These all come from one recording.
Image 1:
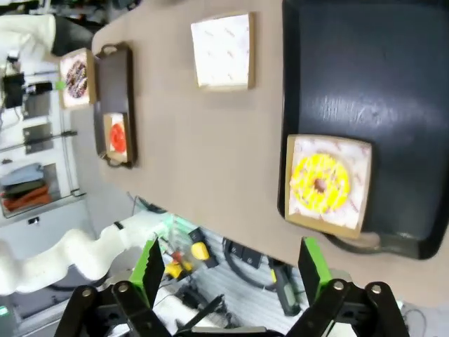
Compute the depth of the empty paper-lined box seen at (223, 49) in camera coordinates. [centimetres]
45.4 cm
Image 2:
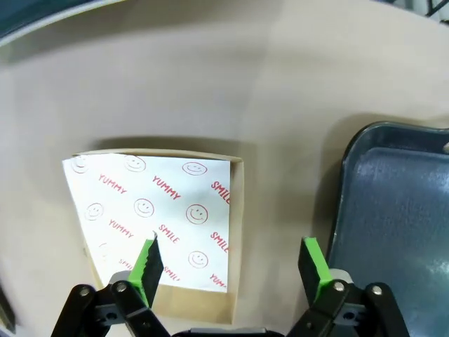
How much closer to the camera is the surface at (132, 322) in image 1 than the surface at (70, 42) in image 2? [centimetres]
10.4 cm
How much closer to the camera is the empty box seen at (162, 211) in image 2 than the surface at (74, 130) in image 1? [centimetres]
322.2 cm
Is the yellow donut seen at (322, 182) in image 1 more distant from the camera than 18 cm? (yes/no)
yes
